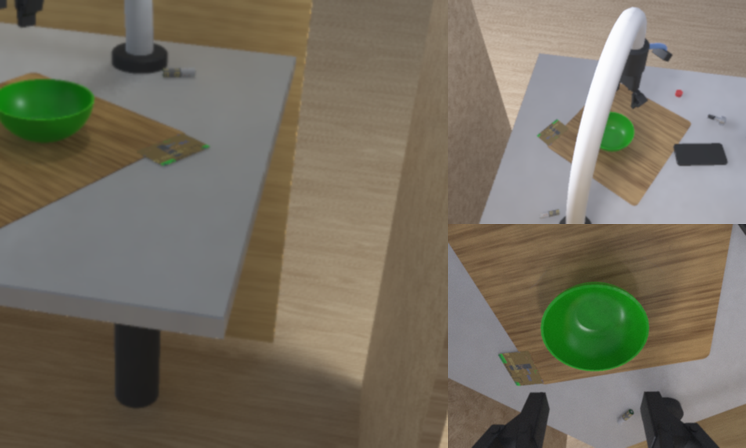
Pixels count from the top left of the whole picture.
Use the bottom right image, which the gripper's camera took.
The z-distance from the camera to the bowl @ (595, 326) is 29.4 centimeters.
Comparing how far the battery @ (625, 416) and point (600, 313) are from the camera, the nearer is point (600, 313).
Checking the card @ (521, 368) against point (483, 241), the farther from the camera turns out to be the card @ (521, 368).
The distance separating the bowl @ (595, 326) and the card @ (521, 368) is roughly 16.1 centimeters.
